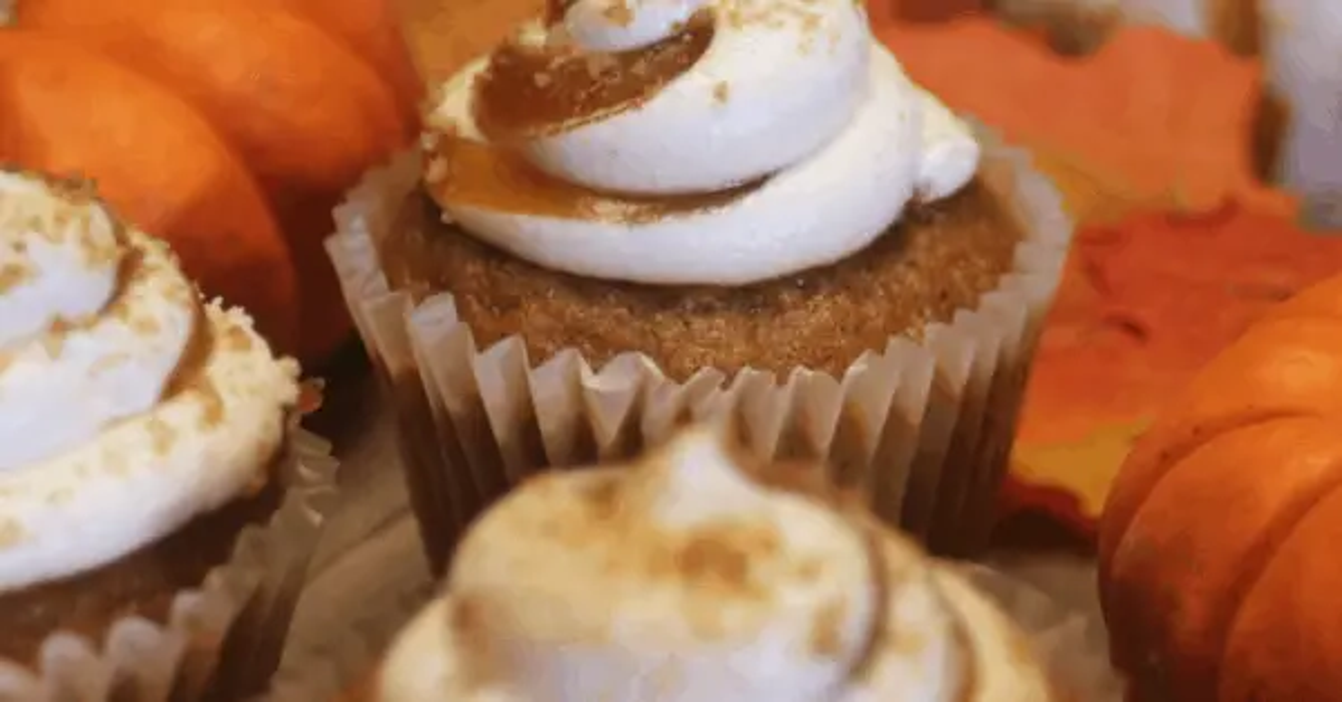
Q1. Which is nearer to the camera, would you say: the autumn leaf at (1108,112) or the golden brown cake at (721,316)?
[A] the autumn leaf
[B] the golden brown cake
A1. B

Q2. What's the biggest dimension of the golden brown cake at (721,316)?
[A] 5.8 cm
[B] 3.5 cm
[C] 2.1 cm
A2. A

